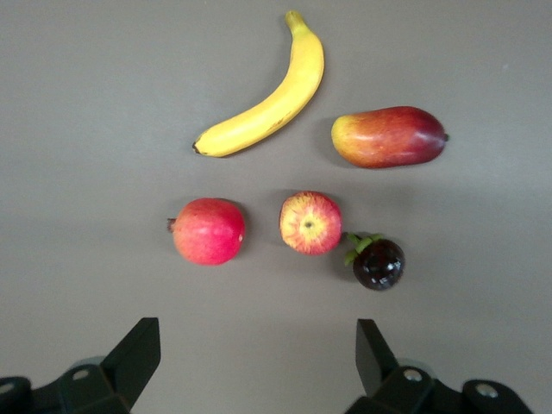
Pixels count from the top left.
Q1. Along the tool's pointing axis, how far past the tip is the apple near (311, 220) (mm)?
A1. 190 mm

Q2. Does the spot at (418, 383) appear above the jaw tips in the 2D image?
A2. No

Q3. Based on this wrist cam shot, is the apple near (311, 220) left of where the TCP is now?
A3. No

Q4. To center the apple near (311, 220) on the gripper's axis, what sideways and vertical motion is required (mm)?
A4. Right: 45 mm; up: 36 mm

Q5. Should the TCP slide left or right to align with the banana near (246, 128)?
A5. Left

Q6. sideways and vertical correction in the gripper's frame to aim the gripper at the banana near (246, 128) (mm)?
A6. Left: 25 mm; up: 133 mm

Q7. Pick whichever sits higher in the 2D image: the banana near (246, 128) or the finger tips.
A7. The banana near (246, 128)

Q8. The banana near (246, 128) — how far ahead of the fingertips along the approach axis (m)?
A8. 0.212 m

